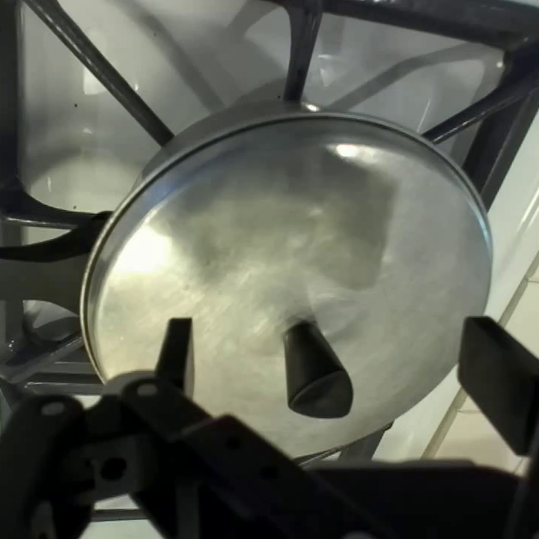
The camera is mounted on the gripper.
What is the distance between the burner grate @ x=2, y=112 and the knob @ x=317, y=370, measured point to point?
7 inches
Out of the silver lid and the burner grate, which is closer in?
The silver lid
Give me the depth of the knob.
7 inches
